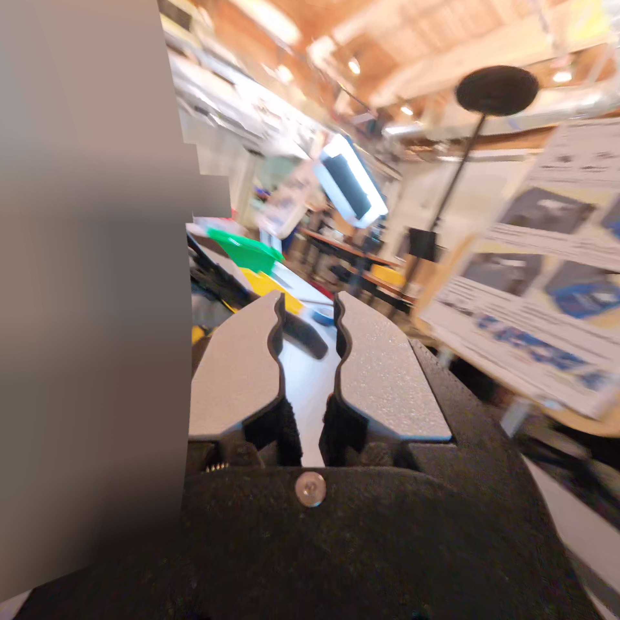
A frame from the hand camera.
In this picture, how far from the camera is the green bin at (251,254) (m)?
0.913 meters
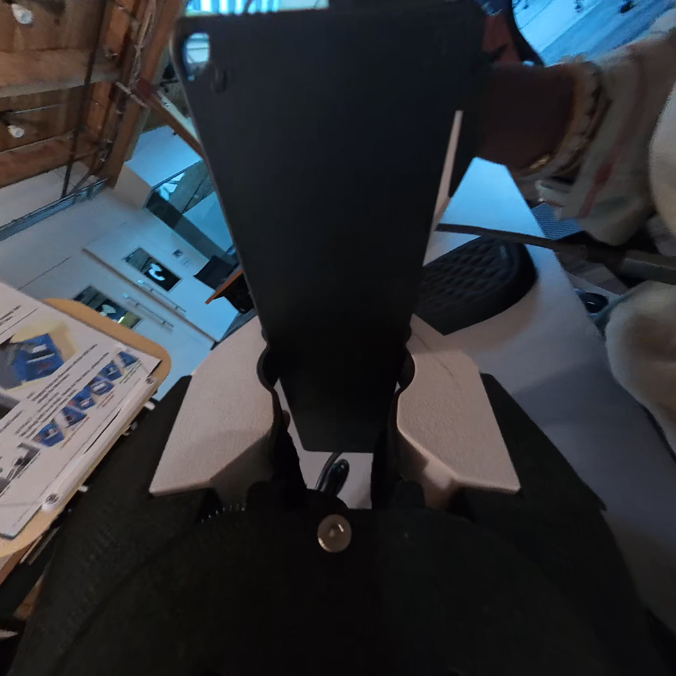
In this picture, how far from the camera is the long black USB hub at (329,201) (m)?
0.059 meters
